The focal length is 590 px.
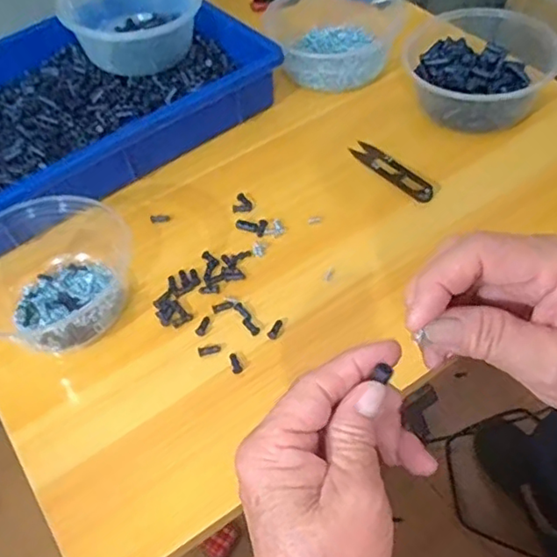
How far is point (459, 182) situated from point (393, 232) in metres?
0.202

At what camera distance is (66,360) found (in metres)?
0.455

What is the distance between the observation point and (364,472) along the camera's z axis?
219 millimetres

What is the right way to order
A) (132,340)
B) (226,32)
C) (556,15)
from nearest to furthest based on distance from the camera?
(132,340) < (226,32) < (556,15)

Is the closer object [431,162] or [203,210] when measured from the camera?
[203,210]

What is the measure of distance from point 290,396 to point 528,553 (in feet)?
2.286

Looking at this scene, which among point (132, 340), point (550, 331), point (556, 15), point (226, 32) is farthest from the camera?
point (556, 15)

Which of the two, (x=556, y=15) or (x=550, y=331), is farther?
(x=556, y=15)

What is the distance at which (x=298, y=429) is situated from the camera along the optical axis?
226 mm

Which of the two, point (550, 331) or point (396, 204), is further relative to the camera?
point (396, 204)

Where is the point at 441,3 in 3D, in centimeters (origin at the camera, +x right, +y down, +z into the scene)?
(28.6, -47.1, 107.4)

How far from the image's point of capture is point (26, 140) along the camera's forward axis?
627 millimetres

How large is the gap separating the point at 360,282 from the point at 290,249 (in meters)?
0.069

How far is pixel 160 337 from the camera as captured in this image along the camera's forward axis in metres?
0.465

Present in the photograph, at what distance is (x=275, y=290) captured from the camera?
48.3cm

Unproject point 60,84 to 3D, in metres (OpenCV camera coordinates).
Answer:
(-0.229, -0.202, 0.672)

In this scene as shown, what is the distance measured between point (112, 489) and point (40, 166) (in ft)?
1.118

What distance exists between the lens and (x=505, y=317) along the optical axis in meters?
0.231

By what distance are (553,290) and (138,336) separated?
0.329m

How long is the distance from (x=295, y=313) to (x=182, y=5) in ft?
1.390

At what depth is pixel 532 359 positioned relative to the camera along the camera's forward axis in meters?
0.217

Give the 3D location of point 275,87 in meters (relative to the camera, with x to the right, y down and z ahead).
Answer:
(-0.001, -0.197, 0.648)

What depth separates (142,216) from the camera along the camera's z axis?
0.564 metres
